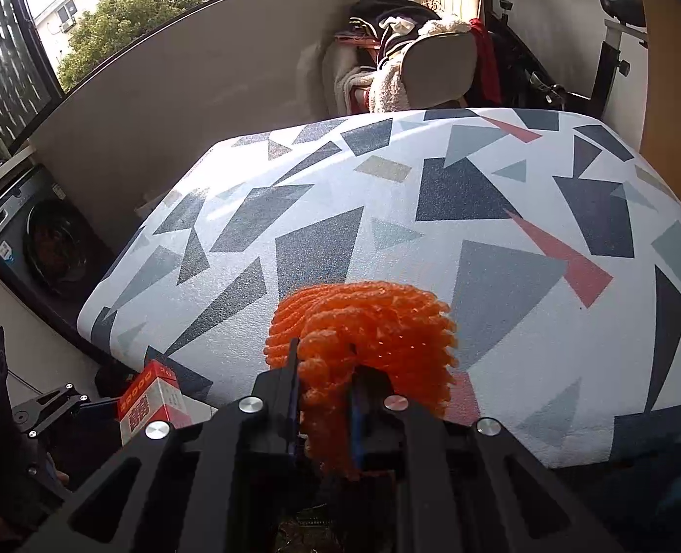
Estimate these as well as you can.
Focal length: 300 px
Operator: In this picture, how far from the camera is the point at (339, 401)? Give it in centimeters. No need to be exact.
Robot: Its depth is about 9 cm.
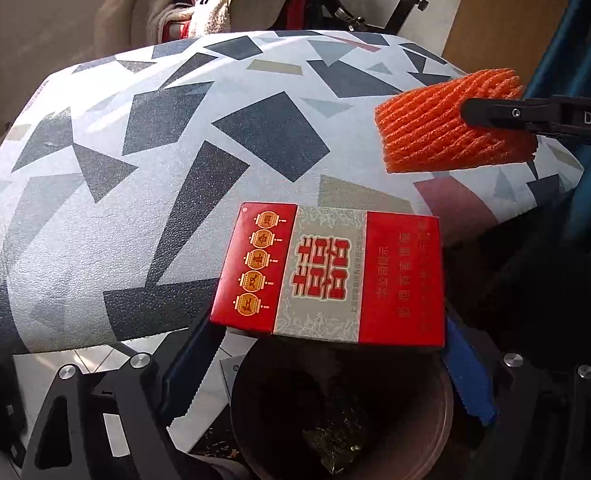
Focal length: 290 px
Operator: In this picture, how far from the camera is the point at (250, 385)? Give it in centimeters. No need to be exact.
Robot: Its depth is about 31 cm.
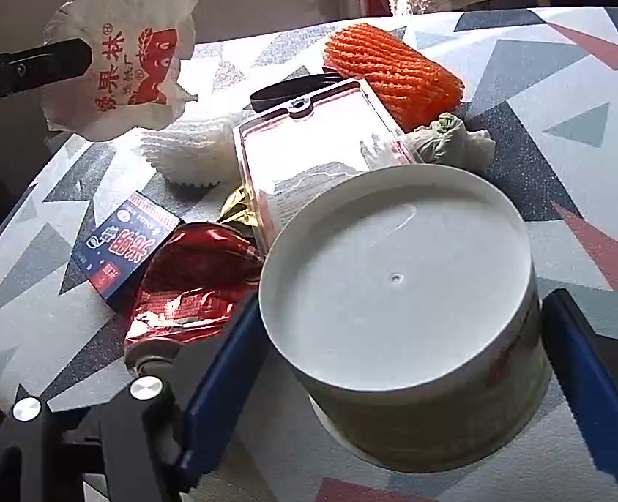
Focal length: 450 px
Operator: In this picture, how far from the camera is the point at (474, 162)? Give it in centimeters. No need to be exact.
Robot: Its depth is about 26 cm.
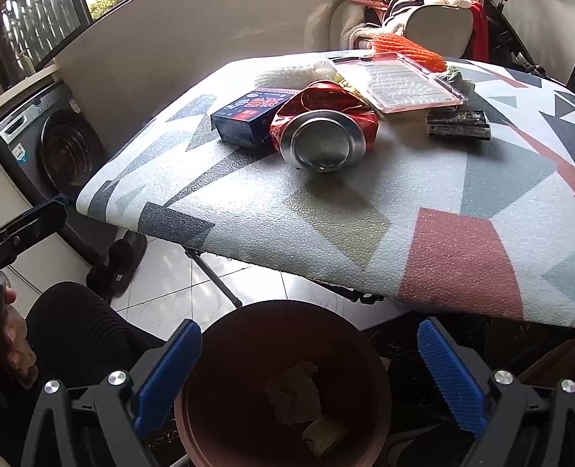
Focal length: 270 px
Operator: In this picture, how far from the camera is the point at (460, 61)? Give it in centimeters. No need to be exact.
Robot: Its depth is about 39 cm.
